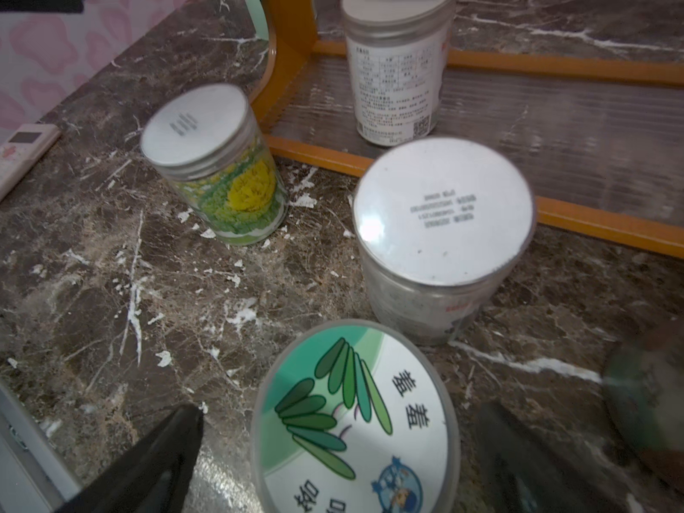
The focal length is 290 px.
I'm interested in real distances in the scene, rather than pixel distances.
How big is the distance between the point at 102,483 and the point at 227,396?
161 millimetres

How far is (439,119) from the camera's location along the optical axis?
311mm

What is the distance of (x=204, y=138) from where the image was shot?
0.656 feet

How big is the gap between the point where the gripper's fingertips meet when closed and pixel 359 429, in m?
0.025

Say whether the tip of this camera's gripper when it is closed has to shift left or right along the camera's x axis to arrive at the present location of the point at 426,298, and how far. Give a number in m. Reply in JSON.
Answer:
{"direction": "right", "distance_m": 0.042}

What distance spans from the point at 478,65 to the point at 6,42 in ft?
2.327

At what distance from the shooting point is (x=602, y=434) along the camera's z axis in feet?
0.561

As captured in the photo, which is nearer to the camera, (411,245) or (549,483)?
(549,483)

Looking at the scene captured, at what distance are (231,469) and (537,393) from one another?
0.205m

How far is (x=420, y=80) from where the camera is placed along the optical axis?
0.233m

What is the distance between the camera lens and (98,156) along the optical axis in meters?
0.392

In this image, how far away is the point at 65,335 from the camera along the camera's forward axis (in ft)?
0.856

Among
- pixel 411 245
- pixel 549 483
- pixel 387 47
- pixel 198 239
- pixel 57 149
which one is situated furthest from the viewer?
pixel 57 149

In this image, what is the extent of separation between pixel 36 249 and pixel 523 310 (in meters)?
0.500

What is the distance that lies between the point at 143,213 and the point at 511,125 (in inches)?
15.91

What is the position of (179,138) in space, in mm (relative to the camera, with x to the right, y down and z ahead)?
(-118, -80, 206)

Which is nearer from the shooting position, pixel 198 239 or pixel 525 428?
pixel 525 428

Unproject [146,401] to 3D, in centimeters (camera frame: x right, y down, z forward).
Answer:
(-15.4, 10.6, 22.1)

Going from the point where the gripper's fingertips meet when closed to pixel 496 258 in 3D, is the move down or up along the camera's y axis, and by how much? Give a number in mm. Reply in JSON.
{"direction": "up", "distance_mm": 50}

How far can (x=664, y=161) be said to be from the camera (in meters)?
0.247

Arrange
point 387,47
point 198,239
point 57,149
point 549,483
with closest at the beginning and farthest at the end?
point 549,483 < point 387,47 < point 198,239 < point 57,149

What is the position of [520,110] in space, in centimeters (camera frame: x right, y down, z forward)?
(18.1, -13.9, 29.9)

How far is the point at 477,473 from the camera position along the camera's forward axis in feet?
0.562

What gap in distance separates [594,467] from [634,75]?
331 mm

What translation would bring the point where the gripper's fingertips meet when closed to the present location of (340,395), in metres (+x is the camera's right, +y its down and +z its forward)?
(0.001, 0.004, 0.026)

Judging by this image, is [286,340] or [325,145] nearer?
[286,340]

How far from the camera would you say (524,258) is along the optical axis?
0.228 meters
